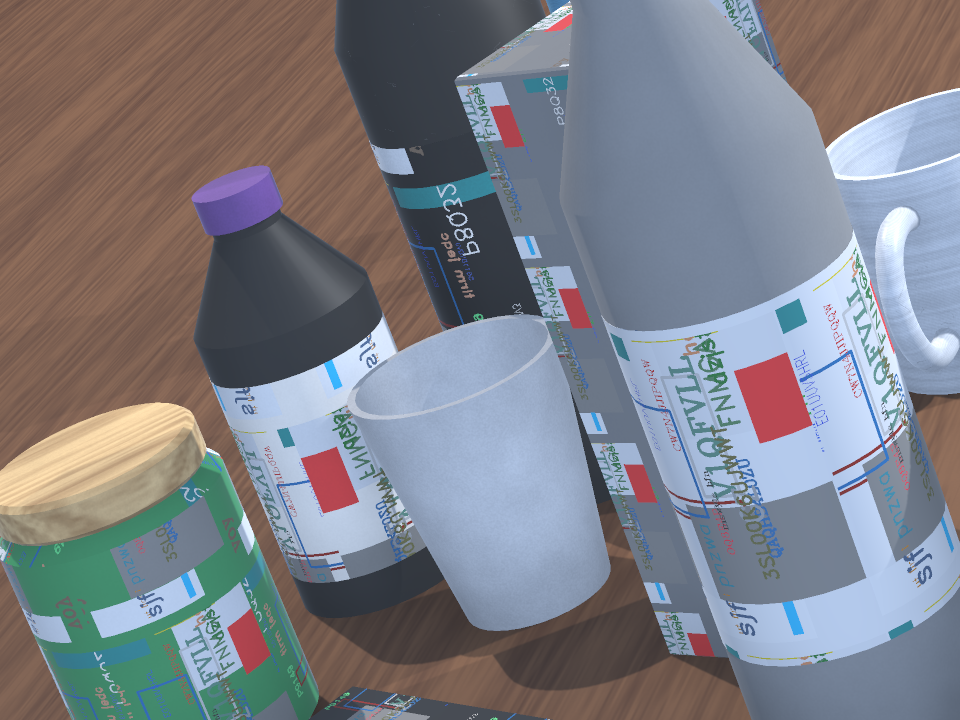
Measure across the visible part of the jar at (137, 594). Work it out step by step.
True size ≈ 8.0 cm
Edges: (35, 637), (257, 544)
Size in the image = √((257 - 35)² + (637 - 544)²) = 241 px
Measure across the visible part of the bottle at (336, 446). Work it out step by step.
True size ≈ 16.7 cm
Edges: (226, 174), (400, 602)
Size in the image = √((400 - 226)² + (602 - 174)²) = 462 px
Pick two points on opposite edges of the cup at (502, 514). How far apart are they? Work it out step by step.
True size ≈ 11.0 cm
Edges: (435, 335), (543, 621)
Size in the image = √((543 - 435)² + (621 - 335)²) = 306 px
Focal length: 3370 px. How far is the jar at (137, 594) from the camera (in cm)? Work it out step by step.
Depth = focal length · true size / size in the image = 3370 · 8.0 / 241 = 111.9 cm
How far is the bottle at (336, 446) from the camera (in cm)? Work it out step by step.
Depth = focal length · true size / size in the image = 3370 · 16.7 / 462 = 121.8 cm
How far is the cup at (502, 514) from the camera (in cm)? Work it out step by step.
Depth = focal length · true size / size in the image = 3370 · 11.0 / 306 = 121.1 cm
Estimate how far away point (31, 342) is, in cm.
168.7
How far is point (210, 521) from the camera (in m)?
1.112
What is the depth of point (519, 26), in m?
1.194
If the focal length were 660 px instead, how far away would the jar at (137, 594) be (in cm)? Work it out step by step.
Depth = focal length · true size / size in the image = 660 · 8.0 / 241 = 21.9 cm
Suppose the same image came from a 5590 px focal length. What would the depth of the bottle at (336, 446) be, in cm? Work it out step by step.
Depth = focal length · true size / size in the image = 5590 · 16.7 / 462 = 202.1 cm
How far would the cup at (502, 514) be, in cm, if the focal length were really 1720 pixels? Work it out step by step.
Depth = focal length · true size / size in the image = 1720 · 11.0 / 306 = 61.8 cm
